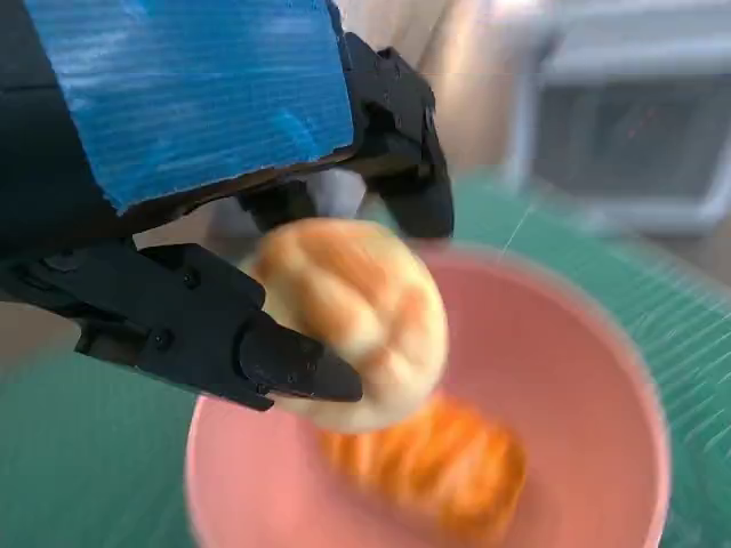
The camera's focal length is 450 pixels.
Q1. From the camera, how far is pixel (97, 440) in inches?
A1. 12.5 inches

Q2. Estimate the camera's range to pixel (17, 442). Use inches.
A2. 12.8 inches

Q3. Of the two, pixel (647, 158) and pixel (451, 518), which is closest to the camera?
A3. Pixel (451, 518)

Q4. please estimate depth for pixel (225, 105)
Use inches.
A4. 2.4 inches

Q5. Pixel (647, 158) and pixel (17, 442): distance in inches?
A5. 47.2 inches

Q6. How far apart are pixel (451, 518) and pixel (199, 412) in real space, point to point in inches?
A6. 4.6 inches

